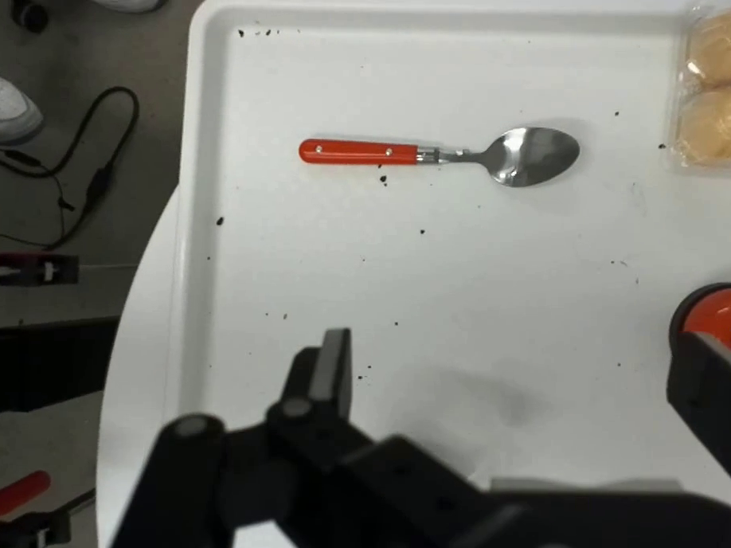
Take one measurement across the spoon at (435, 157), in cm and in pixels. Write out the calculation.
Real span ≈ 19.2 cm
Opposite edges: (300, 157), (577, 157)
Apparent span = 577 - 300 = 277 px
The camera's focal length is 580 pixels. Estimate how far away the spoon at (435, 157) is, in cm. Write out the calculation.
Distance from the camera = focal length × real span / apparent span = 580 × 19.2 / 277 = 40.2 cm
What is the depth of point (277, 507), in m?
0.117
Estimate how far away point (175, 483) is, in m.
0.095
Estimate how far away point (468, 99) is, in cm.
41.1
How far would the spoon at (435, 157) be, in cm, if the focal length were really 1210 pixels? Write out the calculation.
Distance from the camera = focal length × real span / apparent span = 1210 × 19.2 / 277 = 83.9 cm
